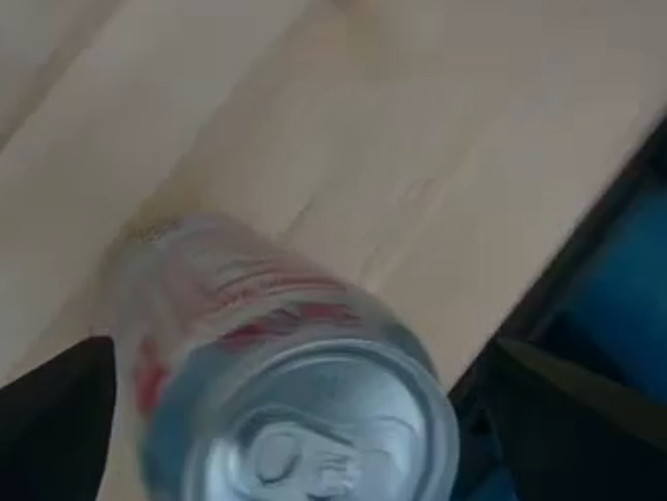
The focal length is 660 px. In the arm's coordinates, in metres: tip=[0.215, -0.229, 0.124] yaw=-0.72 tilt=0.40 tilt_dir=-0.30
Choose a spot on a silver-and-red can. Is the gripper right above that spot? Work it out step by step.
Silver-and-red can: pixel (290, 435)
Where the gripper would land: (288, 353)
Gap right in the picture ≈ -0.001 m
Gap up in the picture ≈ -0.016 m
Picture right, in the arm's axes = (cos(yaw), sin(yaw)) = (cos(-0.72), sin(-0.72)) = (0.752, -0.659)
Picture up, in the arm's axes = (-sin(yaw), cos(yaw)) = (0.659, 0.752)
Move = gap right × picture right + gap up × picture up = -0.001 × (0.752, -0.659) + (-0.016) × (0.659, 0.752) = (-0.011, -0.011) m
New position = tip + move = (0.215, -0.229) + (-0.011, -0.011) = (0.204, -0.240) m
Length of the move = √((-0.011)² + (-0.011)²) = 0.016 m
Lined up (within 0.02 m)? 0.016 < 0.02, so yes
